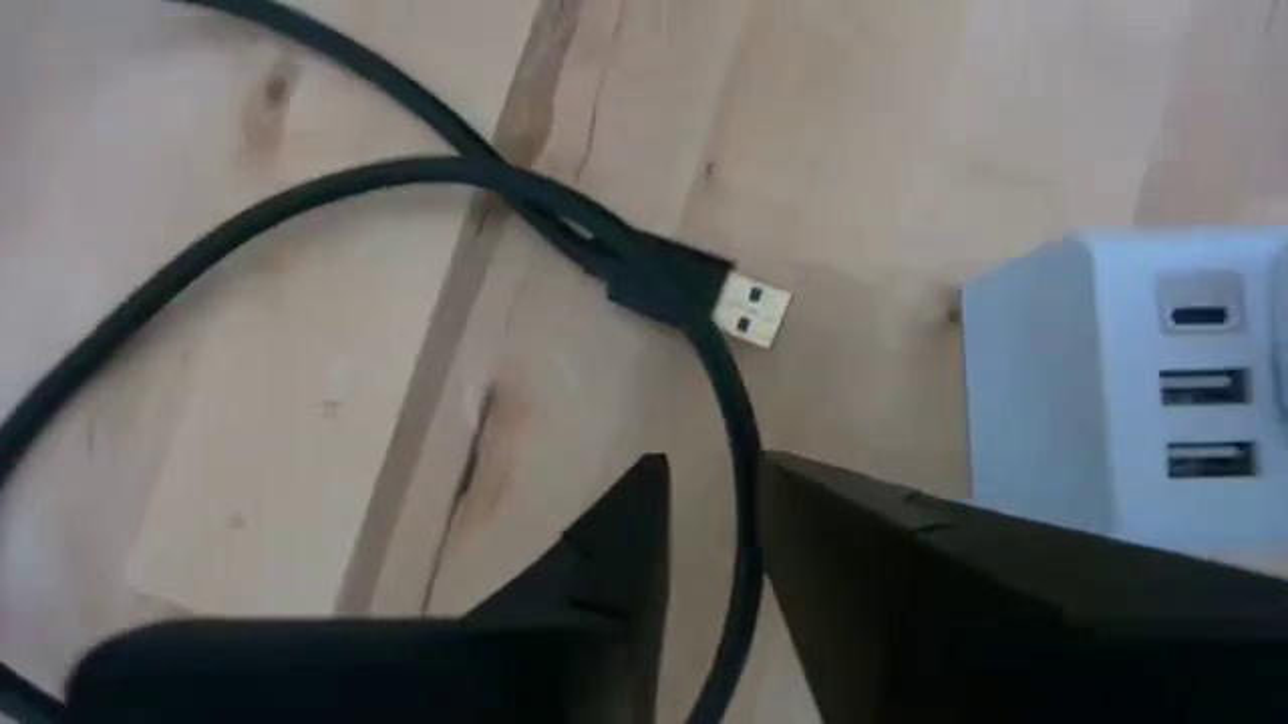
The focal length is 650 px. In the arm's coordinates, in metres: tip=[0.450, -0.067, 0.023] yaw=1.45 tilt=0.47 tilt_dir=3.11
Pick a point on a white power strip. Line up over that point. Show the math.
White power strip: at (1130, 423)
Spot straight below the gripper: (705, 469)
Offset right in the picture: about 0.057 m
Offset up in the picture: about 0.008 m
Picture right, in the arm's axes = (cos(yaw), sin(yaw)) = (cos(1.45), sin(1.45)) = (0.121, 0.993)
Picture up, in the arm's axes = (-sin(yaw), cos(yaw)) = (-0.993, 0.121)
Move = offset right * picture right + offset up * picture up = 0.057 * (0.121, 0.993) + 0.008 * (-0.993, 0.121) = (-0.001, 0.058) m
Target = tip + move = (0.450, -0.067) + (-0.001, 0.058) = (0.449, -0.009) m
Length of the move = sqrt((-0.001)^2 + 0.058^2) = 0.058 m
Lined up to begin with (within 0.02 m)? 0.058 >= 0.02, so no
